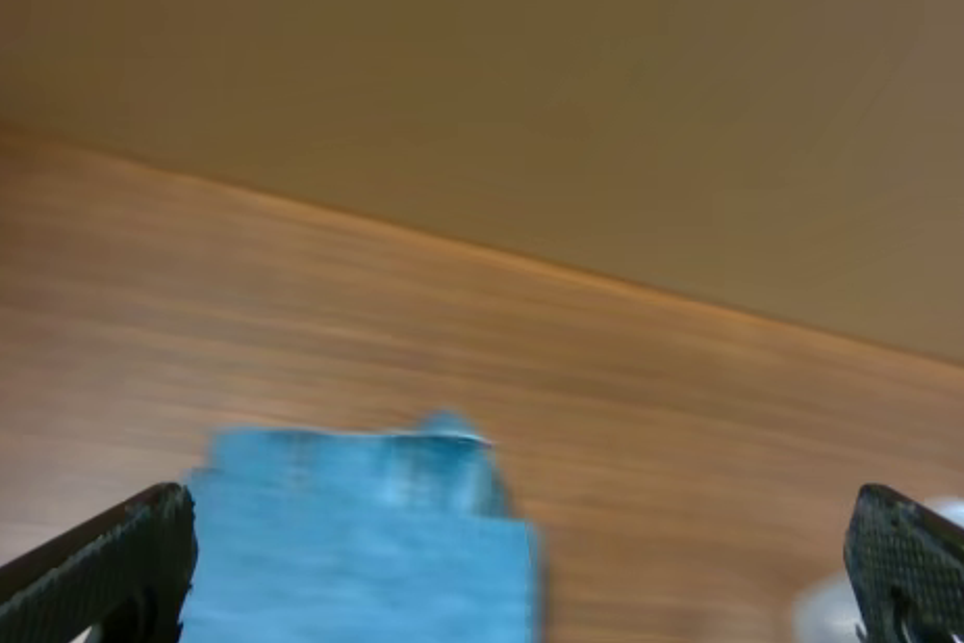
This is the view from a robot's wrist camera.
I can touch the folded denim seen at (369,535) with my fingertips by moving seven centimetres to the left, eighteen centimetres down and sixteen centimetres forward.
